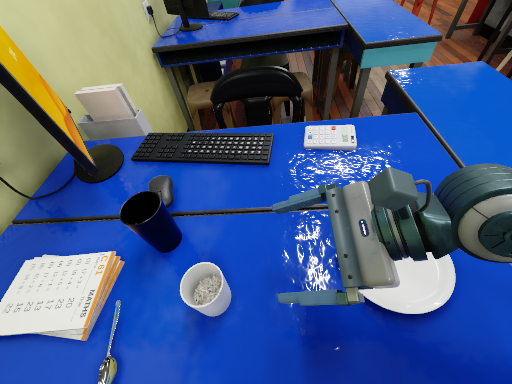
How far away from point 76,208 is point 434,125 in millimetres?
1050

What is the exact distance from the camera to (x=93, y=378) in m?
0.376

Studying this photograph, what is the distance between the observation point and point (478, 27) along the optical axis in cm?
264.3

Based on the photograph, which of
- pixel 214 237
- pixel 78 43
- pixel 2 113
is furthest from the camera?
pixel 78 43

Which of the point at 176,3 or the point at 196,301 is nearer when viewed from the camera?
the point at 196,301

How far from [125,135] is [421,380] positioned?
1.066m

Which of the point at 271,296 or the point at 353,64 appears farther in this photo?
the point at 353,64

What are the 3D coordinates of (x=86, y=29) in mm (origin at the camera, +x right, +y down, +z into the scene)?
(-692, -663, 929)

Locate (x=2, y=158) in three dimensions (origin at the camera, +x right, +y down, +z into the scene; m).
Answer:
(-0.688, -0.091, 0.617)

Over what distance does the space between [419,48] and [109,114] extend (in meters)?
1.442

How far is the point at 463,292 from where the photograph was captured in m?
0.396

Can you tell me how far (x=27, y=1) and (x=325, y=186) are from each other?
1.071m

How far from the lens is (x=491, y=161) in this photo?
1.864ft

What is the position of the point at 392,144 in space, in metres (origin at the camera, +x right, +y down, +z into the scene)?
(0.387, -0.135, 0.644)

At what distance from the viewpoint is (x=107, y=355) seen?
38.3cm

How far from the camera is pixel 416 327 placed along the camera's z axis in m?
0.372

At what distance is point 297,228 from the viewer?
1.672ft

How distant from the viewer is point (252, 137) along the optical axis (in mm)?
712

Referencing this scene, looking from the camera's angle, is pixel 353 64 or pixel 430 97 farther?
pixel 353 64

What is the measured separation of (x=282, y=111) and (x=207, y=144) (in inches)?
63.50

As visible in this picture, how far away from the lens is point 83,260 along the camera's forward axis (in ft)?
1.631

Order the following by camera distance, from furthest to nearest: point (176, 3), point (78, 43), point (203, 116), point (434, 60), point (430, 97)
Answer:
point (434, 60) → point (203, 116) → point (176, 3) → point (78, 43) → point (430, 97)

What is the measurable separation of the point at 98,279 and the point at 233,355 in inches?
12.31
